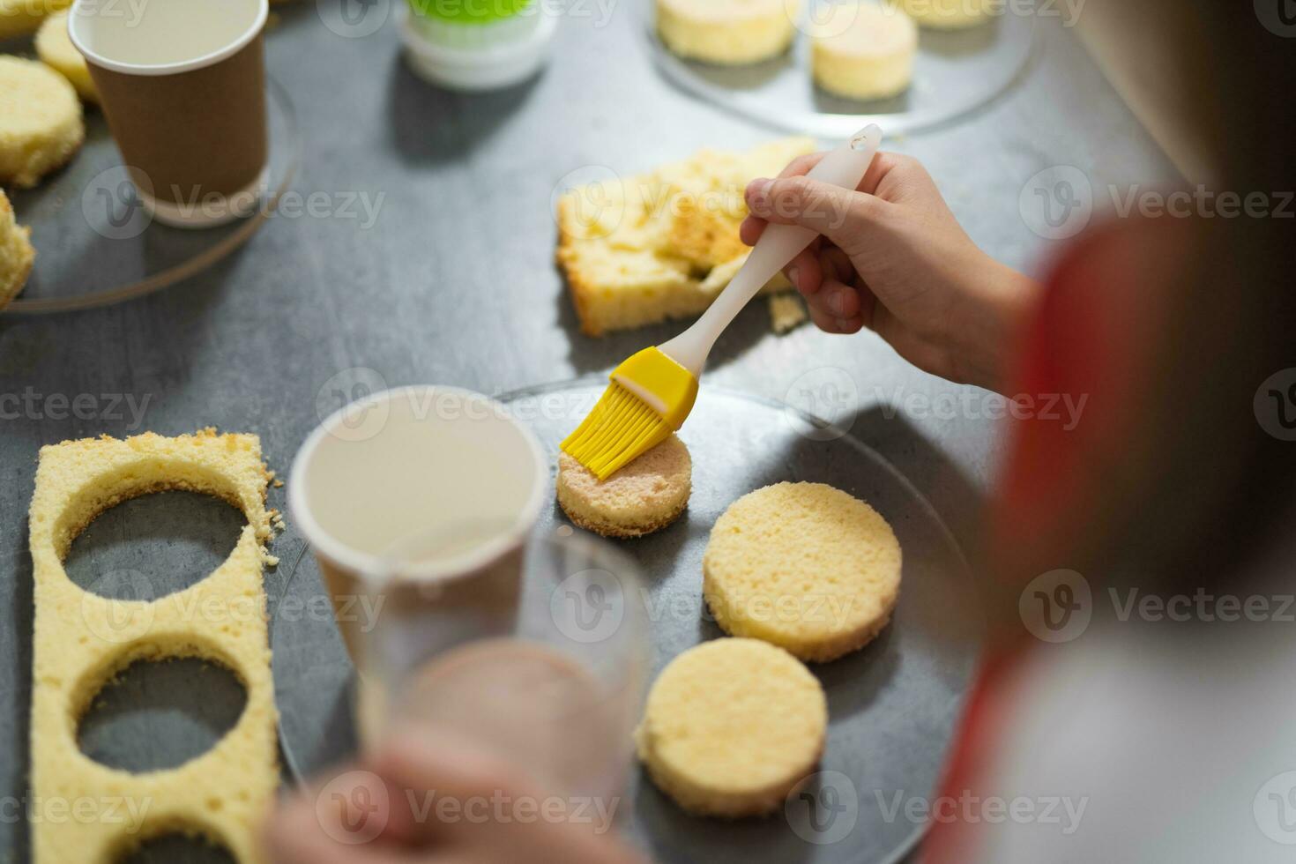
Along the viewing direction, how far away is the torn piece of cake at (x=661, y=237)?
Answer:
711 mm
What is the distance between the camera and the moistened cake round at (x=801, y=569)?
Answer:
588 mm
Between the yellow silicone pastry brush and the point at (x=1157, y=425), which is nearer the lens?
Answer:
the point at (x=1157, y=425)
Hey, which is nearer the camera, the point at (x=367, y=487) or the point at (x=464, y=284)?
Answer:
the point at (x=367, y=487)
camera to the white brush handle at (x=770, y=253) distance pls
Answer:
645 mm
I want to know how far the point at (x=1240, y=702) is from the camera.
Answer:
561 mm
